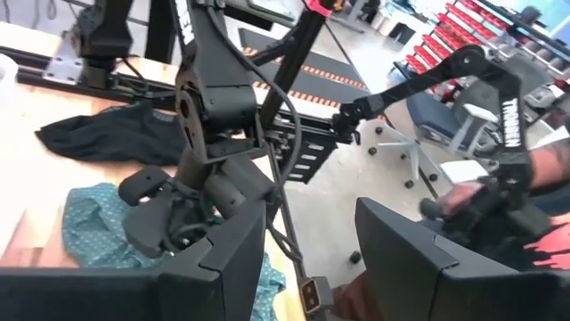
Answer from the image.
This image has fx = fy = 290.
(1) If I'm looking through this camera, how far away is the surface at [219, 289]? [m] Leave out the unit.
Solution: 0.055
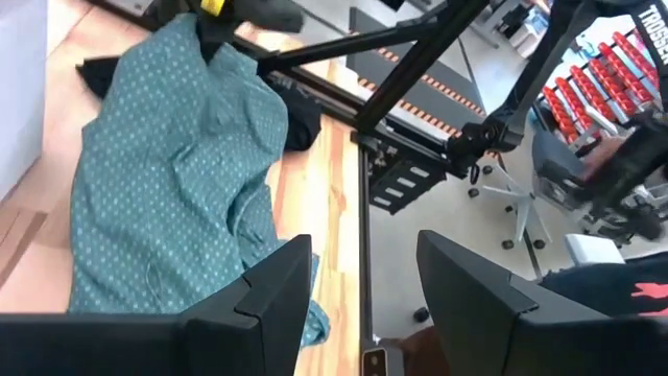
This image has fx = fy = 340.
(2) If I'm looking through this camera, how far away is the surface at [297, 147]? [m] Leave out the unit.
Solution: 0.534
